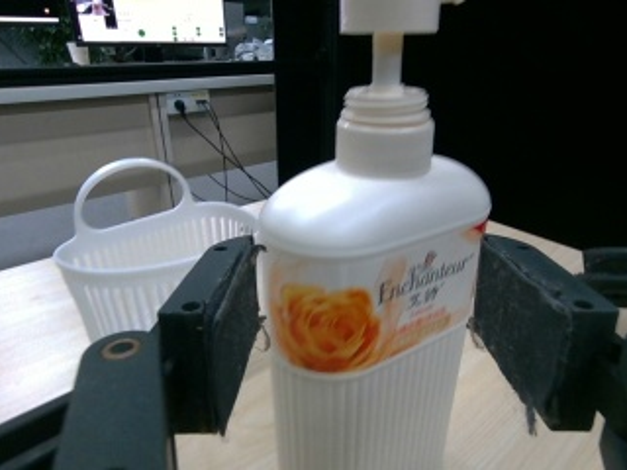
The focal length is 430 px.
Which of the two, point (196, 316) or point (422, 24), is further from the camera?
point (422, 24)

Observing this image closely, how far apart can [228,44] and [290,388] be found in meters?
2.026

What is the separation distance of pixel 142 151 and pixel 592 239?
155.7 centimetres

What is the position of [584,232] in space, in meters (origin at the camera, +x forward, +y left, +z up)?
(1.063, -0.704, 0.008)

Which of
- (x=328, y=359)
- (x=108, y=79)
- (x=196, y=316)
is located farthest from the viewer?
(x=108, y=79)

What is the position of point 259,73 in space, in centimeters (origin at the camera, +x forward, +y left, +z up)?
(130.9, 16.4, 49.5)

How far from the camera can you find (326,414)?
16.9 centimetres

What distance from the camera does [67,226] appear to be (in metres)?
2.217

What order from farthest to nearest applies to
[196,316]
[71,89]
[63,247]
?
[71,89] → [63,247] → [196,316]

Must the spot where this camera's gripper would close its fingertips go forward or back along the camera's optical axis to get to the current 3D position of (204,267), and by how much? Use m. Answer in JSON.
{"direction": "back", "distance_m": 0.024}

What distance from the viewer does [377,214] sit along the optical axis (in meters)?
0.137

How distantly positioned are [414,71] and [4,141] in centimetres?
132.1

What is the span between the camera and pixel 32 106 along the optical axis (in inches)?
55.72

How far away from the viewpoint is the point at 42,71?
0.970 m

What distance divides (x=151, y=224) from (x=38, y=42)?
2.031m

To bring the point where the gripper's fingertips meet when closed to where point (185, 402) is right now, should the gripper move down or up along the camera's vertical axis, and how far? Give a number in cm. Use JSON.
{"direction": "down", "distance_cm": 2.2}

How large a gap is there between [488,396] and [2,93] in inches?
62.37

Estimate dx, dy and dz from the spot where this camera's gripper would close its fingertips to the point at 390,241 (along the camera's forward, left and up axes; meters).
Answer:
(0.026, -0.010, 0.005)

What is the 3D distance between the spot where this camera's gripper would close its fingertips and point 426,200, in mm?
43

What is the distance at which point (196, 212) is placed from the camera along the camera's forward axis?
362 millimetres

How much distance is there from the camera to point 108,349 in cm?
6.8

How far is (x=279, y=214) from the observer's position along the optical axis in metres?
0.143

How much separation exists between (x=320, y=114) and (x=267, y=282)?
57.14 inches

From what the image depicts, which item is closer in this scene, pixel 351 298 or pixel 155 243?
pixel 351 298

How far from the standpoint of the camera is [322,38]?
4.640ft

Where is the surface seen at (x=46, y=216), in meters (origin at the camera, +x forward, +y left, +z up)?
(2.302, 1.408, 0.098)

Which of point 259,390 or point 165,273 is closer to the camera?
point 165,273
